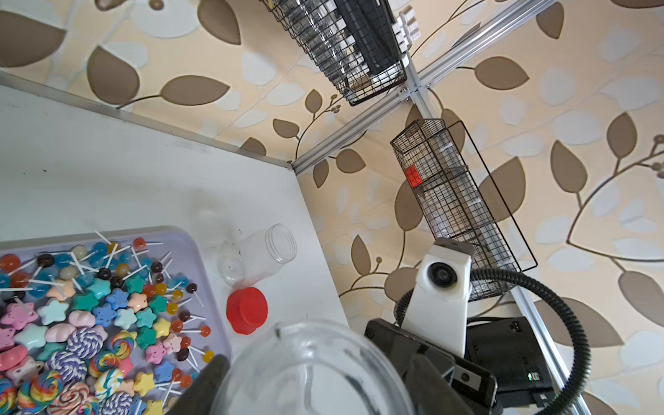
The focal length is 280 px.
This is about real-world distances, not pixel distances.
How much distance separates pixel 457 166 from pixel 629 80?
0.336m

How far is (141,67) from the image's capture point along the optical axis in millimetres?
425

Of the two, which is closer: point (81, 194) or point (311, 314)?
point (81, 194)

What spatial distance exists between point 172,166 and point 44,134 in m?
0.170

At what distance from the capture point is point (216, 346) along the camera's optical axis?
1.361 ft

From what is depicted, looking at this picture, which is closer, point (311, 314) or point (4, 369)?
point (4, 369)

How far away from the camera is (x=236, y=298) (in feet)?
1.521

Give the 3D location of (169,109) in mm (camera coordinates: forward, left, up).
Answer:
(517, 307, 172)

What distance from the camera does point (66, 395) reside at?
0.825ft

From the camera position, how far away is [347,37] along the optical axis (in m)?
0.312

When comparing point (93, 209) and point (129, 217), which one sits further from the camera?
point (129, 217)

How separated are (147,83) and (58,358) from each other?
1.256 feet

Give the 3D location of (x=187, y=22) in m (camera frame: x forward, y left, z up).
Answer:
(0.398, 0.209, 0.249)

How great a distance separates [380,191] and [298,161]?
28.9 centimetres

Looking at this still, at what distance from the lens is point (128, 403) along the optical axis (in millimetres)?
290

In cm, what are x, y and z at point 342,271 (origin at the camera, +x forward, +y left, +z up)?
(85.6, -3.1, -18.3)

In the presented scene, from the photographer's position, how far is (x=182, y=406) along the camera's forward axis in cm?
6.8

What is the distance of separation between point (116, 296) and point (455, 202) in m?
0.618

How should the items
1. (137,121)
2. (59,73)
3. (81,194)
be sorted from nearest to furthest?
(81,194) < (59,73) < (137,121)

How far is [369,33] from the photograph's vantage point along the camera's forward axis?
1.033ft

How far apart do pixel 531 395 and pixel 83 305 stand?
0.463 m

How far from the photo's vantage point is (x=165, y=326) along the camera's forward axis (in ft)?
1.167

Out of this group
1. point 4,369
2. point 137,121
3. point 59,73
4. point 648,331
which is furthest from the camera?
point 648,331
